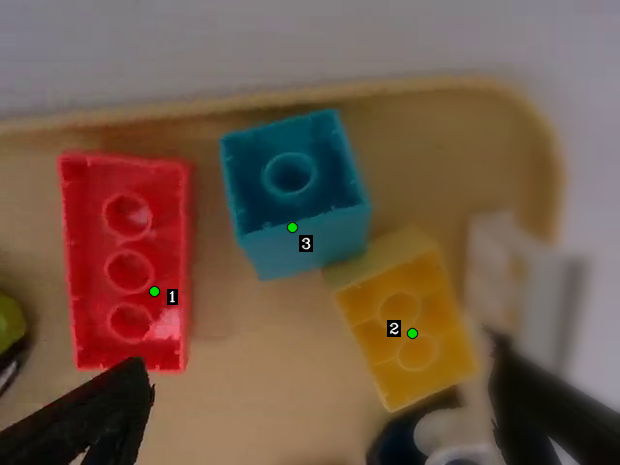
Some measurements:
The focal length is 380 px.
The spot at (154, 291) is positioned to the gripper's left.
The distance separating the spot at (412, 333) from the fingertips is 0.034 m.
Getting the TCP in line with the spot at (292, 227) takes 0.007 m to the left and 0.034 m up.
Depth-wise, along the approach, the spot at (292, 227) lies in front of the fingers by 0.014 m.
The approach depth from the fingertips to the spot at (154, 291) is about 0.025 m.
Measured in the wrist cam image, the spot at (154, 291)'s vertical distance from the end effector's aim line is 0.008 m up.
